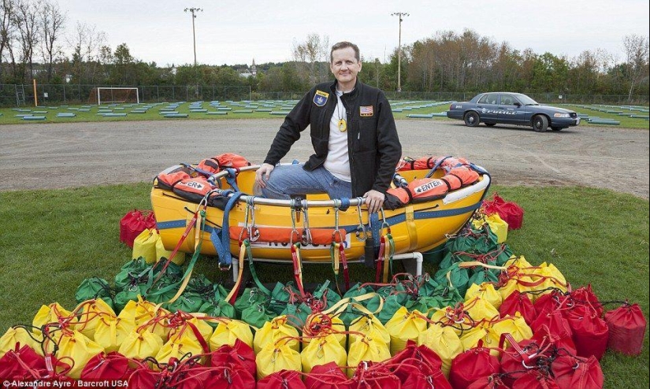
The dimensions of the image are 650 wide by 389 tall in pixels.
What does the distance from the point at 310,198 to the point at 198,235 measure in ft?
5.06

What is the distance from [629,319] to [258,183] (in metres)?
3.37

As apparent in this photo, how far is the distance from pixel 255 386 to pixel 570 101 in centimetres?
4757

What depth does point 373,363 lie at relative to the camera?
9.95 ft

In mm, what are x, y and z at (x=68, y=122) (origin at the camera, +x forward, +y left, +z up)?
(23234, 11685, 3290)

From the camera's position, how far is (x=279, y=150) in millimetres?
5125

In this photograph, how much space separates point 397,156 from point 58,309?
2.92 m

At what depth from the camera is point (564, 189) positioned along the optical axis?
29.1 ft

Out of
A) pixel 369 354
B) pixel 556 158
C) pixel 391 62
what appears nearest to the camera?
pixel 369 354

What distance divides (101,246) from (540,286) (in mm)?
4707

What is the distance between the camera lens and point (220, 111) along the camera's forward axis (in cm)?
3125

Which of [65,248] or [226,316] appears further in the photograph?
[65,248]

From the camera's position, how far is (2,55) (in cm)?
4572

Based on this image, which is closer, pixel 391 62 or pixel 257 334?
pixel 257 334

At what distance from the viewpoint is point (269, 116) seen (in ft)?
85.9

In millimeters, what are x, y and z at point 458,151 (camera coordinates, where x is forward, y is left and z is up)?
(13672, -3597, 1153)

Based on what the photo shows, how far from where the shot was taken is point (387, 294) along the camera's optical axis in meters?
4.21

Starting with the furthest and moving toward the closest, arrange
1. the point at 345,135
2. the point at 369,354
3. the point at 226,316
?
the point at 345,135, the point at 226,316, the point at 369,354

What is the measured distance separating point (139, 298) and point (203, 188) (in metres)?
1.17

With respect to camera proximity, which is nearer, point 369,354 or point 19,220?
point 369,354

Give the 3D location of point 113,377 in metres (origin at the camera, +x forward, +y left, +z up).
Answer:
(3.02, 1.25, -1.09)

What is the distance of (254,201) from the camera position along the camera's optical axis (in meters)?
4.41

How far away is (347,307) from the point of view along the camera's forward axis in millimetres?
3809
